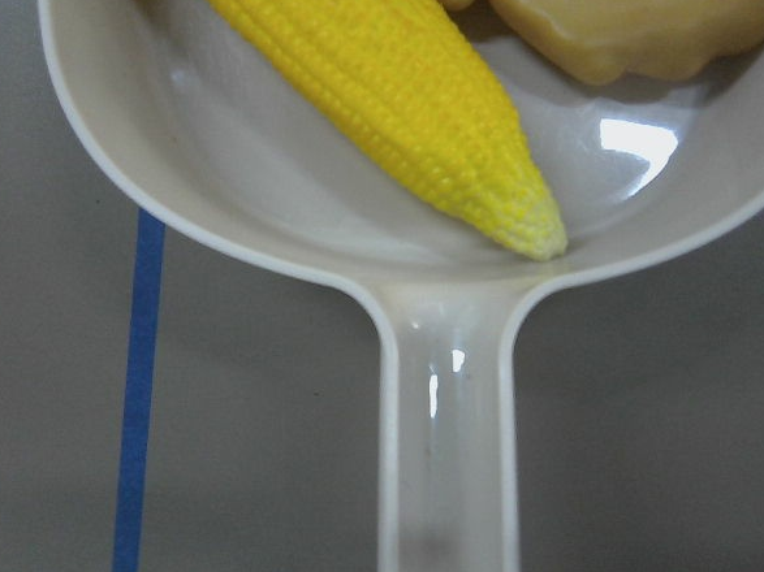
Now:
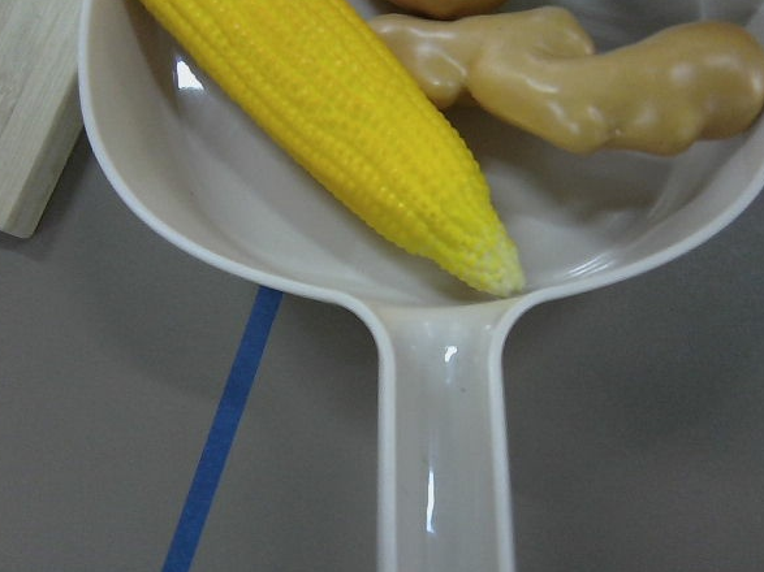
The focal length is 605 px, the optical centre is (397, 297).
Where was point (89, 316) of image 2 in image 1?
out of view
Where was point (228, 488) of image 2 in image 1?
[152, 513]
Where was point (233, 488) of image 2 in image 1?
[157, 512]
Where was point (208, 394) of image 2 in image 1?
[107, 428]
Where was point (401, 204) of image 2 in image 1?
moved
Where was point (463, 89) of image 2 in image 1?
moved
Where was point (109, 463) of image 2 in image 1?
[26, 513]
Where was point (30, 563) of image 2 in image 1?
out of view
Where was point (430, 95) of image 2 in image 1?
moved
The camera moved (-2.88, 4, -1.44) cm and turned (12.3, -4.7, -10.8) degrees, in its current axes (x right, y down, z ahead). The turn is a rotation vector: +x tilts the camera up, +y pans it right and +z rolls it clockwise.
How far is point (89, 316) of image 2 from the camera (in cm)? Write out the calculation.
Same point in image 1: out of view, so can't triangulate
Depth: about 24.7 cm
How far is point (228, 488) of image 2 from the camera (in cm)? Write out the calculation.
Same point in image 1: (152, 513)
Lens distortion: small
With the camera's turn undone = (152, 513) rotated by (-12.3, 4.7, 10.8) degrees = (137, 612)
Shift in y = 612 - 488 = 124 px
Pixels from centre = 612 - 297 = 315 px
Depth = (focal length * move down - pixels from centre * move ahead) / shift = (605 * 4 - 315 * (-1.44)) / 124 = (2420 - (-453.6)) / 124 = 2873.6 / 124 = 23.2 cm
